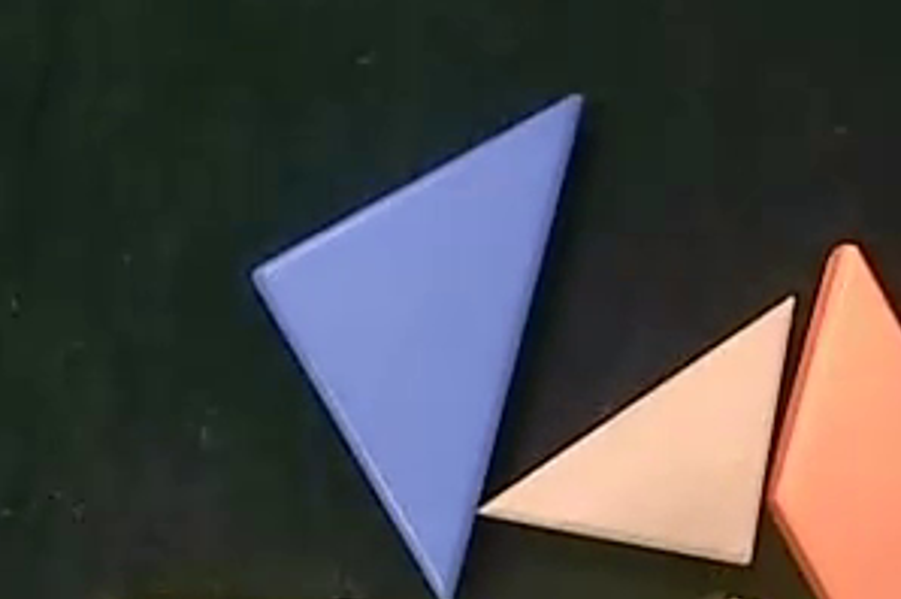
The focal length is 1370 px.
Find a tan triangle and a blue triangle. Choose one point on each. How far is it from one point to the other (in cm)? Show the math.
Tan triangle: at (666, 476), depth ≈ 17.2 cm
Blue triangle: at (397, 307), depth ≈ 16.9 cm
Gap across the image ≈ 3.9 cm
Depth gap = 17.2 - 16.9 = 0.3 cm
Total distance = √(gap across the image² + depth gap²) = √(3.9² + 0.3²) = 3.9 cm
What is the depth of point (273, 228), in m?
0.175
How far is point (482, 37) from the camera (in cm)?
17.9
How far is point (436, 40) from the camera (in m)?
0.178
